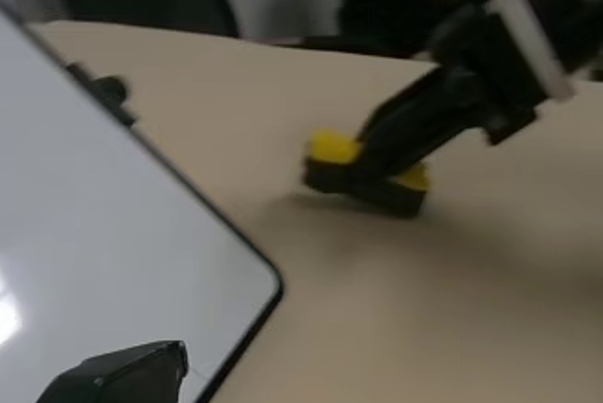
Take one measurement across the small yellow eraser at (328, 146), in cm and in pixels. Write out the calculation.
Actual span ≈ 2.6 cm
Opposite edges: (310, 145), (359, 150)
Span in the image = √((359 − 310)² + (150 − 145)²) = 49 px
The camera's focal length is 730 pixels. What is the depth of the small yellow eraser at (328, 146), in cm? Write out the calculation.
Distance from the camera = focal length × actual span / span in the image = 730 × 2.6 / 49 = 38.7 cm
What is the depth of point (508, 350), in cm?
30.6
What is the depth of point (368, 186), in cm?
37.9
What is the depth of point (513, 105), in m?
0.33
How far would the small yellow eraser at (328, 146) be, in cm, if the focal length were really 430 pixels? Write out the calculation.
Distance from the camera = focal length × actual span / span in the image = 430 × 2.6 / 49 = 22.8 cm
